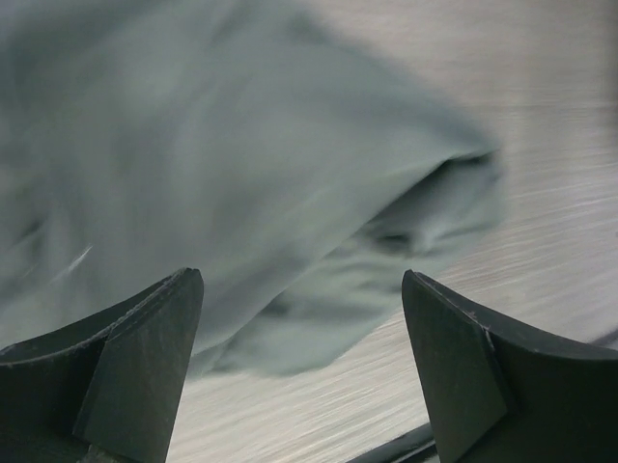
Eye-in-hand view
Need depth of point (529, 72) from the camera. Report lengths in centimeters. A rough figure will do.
34 centimeters from the camera.
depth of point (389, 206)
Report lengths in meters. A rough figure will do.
Depth: 0.27 meters.
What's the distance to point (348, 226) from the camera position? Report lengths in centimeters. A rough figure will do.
26 centimeters.
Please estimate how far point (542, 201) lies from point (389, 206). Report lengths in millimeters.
Just about 217 millimeters.
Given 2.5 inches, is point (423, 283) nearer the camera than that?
no
